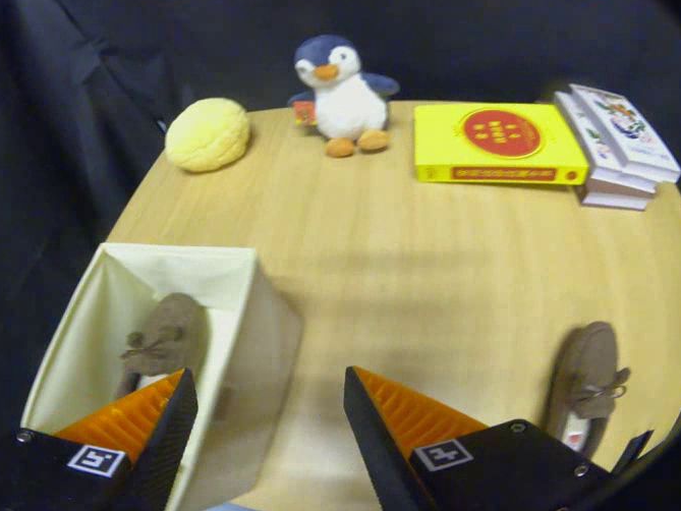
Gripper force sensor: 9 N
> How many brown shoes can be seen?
Two shoes
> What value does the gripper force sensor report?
The gripper force sensor reports 9 N.
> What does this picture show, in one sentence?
It shows a gripper over a wooden table holding plush toys, a yellow box, a stack of white book-like items, and a pair of brown shoes, one of which is in a white open box.
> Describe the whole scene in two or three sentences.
A light wooden table stands in front of dark fabric, with a round yellow plush object, a penguin plush, a flat yellow box and a stack of white book-like items along its far side. A brown shoe lies inside a white open box on the left, and another brown shoe lies on the table at the right. Two black and orange gripper fingers reach in from the bottom.
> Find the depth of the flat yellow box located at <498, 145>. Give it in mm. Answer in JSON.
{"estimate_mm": 428}
